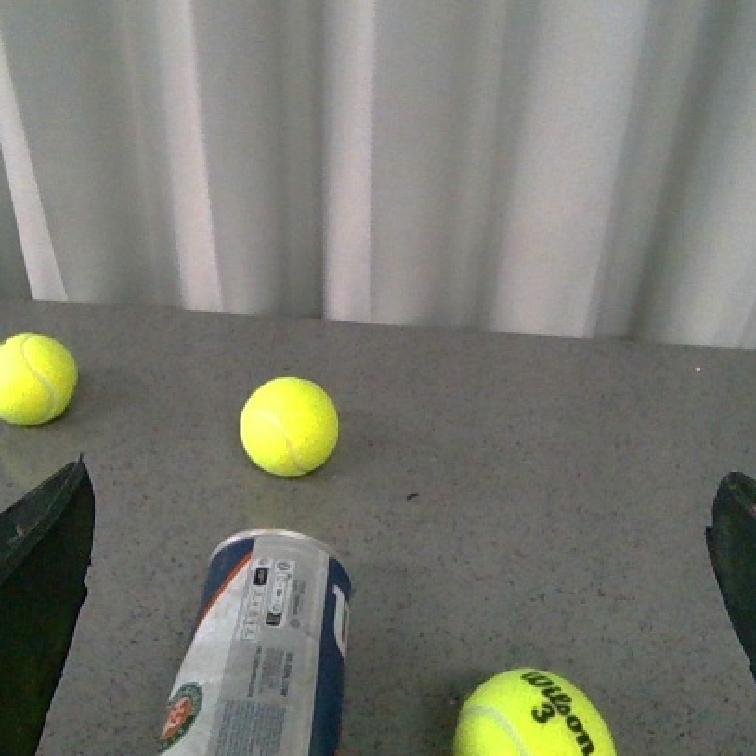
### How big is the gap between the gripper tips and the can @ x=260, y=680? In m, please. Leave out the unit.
0.247

